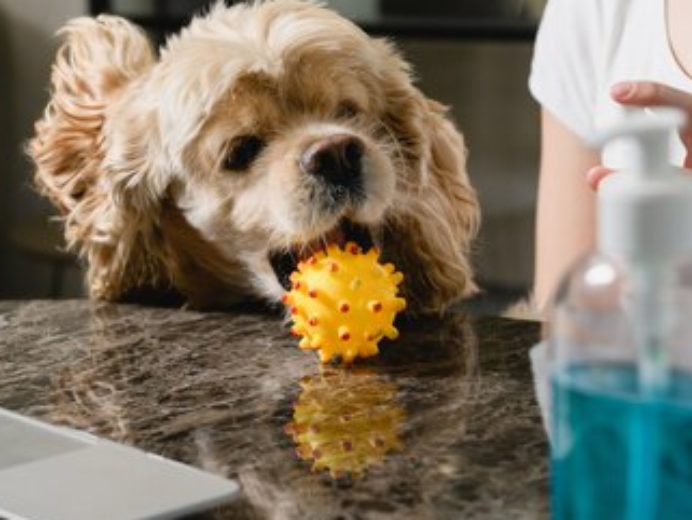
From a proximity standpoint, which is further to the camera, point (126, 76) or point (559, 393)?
point (126, 76)

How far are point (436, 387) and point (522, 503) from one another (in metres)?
0.24

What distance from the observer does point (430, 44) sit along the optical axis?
3.33m

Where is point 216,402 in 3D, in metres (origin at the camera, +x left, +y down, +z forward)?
(0.08, 0.09, 1.13)

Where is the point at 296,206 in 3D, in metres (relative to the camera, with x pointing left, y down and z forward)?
(0.04, -0.04, 1.32)

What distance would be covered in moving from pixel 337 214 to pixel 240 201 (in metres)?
0.09

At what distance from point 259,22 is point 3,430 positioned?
0.49m

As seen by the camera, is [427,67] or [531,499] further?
[427,67]

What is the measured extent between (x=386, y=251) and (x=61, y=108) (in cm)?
31

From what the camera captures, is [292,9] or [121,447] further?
[292,9]

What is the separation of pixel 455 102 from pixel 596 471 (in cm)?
271

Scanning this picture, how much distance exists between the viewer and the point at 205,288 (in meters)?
1.43

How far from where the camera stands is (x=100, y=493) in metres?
0.91

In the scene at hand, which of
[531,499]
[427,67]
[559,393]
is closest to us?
[559,393]

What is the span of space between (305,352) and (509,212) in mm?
2107

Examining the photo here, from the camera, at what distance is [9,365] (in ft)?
4.05

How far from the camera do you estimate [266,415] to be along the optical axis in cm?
110

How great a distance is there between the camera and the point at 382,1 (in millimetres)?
3272

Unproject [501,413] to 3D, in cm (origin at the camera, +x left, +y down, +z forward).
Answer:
(-10, 9, 109)

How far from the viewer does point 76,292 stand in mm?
3832

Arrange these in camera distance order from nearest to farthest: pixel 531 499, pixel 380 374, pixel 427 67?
pixel 531 499, pixel 380 374, pixel 427 67

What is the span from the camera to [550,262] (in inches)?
63.1

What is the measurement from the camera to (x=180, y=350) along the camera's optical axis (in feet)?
4.17
